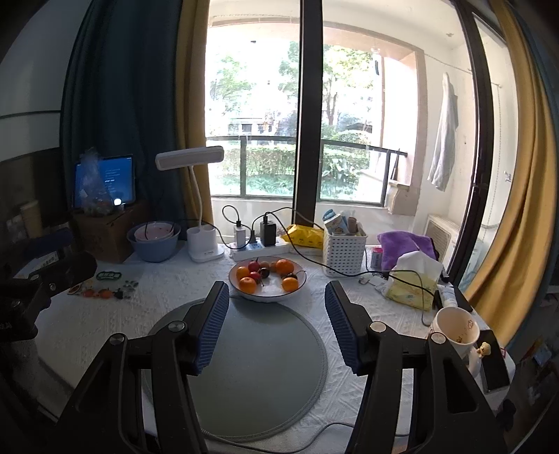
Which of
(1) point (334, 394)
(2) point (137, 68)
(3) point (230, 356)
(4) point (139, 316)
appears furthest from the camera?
(2) point (137, 68)

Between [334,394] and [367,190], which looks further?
[367,190]

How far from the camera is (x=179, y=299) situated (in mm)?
422

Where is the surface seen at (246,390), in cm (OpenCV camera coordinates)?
(-4.3, 23.1, 24.1)

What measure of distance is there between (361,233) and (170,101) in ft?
2.04

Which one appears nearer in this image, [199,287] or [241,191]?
[199,287]

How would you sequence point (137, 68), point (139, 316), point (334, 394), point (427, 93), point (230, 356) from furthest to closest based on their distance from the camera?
point (427, 93), point (137, 68), point (139, 316), point (230, 356), point (334, 394)

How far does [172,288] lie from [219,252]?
7.56 inches

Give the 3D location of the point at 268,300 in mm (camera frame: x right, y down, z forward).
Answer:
(-17, 143, 411)

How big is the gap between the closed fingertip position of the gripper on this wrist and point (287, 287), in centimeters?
33.8

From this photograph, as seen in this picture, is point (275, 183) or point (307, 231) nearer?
point (307, 231)

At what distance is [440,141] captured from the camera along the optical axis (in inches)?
47.86

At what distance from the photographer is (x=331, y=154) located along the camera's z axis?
2.06 m

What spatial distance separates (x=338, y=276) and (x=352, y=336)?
48.0 cm

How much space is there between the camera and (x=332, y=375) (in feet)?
0.87

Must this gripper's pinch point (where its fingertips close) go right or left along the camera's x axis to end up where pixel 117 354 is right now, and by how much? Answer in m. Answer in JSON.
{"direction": "left", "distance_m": 0.056}

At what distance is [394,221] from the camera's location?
2.07 m

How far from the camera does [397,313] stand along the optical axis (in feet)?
1.24

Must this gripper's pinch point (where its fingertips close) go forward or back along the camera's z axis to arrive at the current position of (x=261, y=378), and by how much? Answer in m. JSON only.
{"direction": "forward", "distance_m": 0.135}

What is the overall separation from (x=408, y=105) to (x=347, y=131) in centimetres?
78.0

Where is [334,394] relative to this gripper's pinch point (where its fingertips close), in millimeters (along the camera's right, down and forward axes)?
(82, 202, 104)

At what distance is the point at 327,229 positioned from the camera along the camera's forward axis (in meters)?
0.52

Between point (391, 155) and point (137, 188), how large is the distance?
2305 millimetres

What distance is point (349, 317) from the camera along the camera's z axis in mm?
82

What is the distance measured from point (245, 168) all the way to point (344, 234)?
168.1cm

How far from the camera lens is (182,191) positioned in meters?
0.61

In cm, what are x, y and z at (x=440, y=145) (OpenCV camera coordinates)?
(128.1, -64.8, 123.4)
